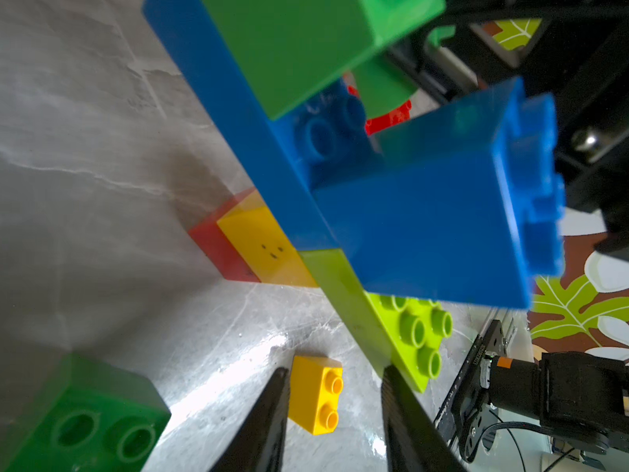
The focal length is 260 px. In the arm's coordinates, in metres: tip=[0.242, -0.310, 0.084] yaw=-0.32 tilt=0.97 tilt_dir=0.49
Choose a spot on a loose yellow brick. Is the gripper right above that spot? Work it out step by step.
Loose yellow brick: at (317, 393)
Where the gripper would land: (242, 349)
Error right in the picture ≈ 0.032 m
Error up in the picture ≈ -0.022 m
Picture right, in the arm's axes = (cos(yaw), sin(yaw)) = (cos(-0.32), sin(-0.32)) = (0.949, -0.315)
Picture up, in the arm's axes = (-sin(yaw), cos(yaw)) = (0.315, 0.949)
Move = error right × picture right + error up × picture up = 0.032 × (0.949, -0.315) + (-0.022) × (0.315, 0.949) = (0.023, -0.031) m
Target = tip + move = (0.242, -0.310) + (0.023, -0.031) = (0.265, -0.341) m
Distance to move = √(0.023² + (-0.031)²) = 0.039 m
Lined up (within 0.02 m)? 0.039 ≥ 0.02, so no
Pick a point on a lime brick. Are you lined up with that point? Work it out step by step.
Lime brick: at (413, 330)
Where the gripper would land: (242, 349)
Error right in the picture ≈ 0.008 m
Error up in the picture ≈ 0.020 m
Picture right, in the arm's axes = (cos(yaw), sin(yaw)) = (cos(-0.32), sin(-0.32)) = (0.949, -0.315)
Picture up, in the arm's axes = (-sin(yaw), cos(yaw)) = (0.315, 0.949)
Move = error right × picture right + error up × picture up = 0.008 × (0.949, -0.315) + 0.020 × (0.315, 0.949) = (0.014, 0.016) m
Target = tip + move = (0.242, -0.310) + (0.014, 0.016) = (0.256, -0.294) m
Distance to move = √(0.014² + 0.016²) = 0.021 m
Lined up (within 0.02 m)? 0.021 ≥ 0.02, so no
